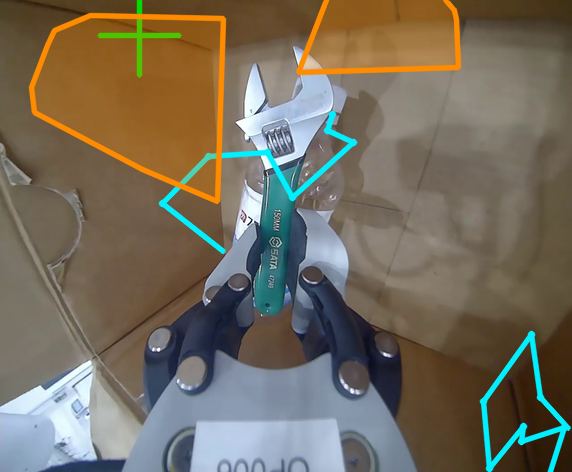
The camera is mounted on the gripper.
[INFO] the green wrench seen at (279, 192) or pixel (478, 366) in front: the green wrench seen at (279, 192)
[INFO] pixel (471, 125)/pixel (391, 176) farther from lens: pixel (391, 176)
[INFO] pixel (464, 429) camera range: 5 in
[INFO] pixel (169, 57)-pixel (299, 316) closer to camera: pixel (299, 316)
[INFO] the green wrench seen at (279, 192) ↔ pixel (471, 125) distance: 5 in
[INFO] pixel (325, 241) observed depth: 4 in
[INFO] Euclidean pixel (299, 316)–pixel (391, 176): 5 in
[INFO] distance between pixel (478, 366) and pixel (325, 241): 7 in
